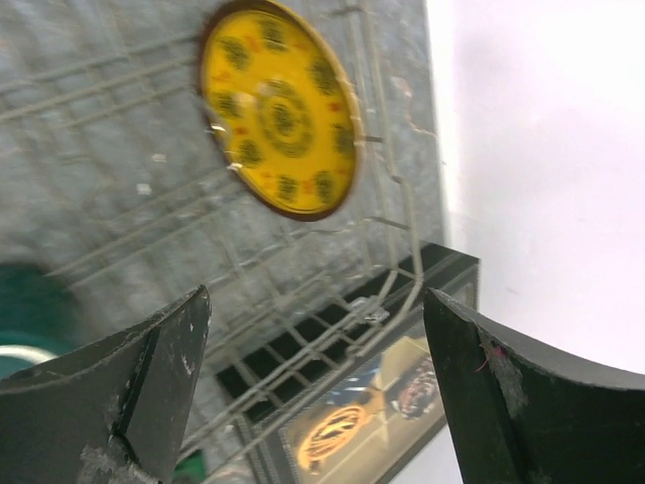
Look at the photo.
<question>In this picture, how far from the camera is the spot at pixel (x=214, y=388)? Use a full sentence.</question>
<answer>The z-distance from the camera to the spot at pixel (x=214, y=388) is 15.3in.</answer>
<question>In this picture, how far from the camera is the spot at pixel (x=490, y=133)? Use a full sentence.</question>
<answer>The z-distance from the camera to the spot at pixel (x=490, y=133) is 18.9in.</answer>
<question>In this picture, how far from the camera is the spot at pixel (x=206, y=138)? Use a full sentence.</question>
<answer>The z-distance from the camera to the spot at pixel (x=206, y=138) is 12.5in.</answer>
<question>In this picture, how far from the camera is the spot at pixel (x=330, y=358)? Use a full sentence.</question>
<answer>The z-distance from the camera to the spot at pixel (x=330, y=358) is 14.8in.</answer>
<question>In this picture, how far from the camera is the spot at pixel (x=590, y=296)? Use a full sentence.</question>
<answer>The z-distance from the camera to the spot at pixel (x=590, y=296) is 19.2in.</answer>
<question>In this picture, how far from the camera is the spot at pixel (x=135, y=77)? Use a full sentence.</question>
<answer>The z-distance from the camera to the spot at pixel (x=135, y=77) is 10.9in.</answer>
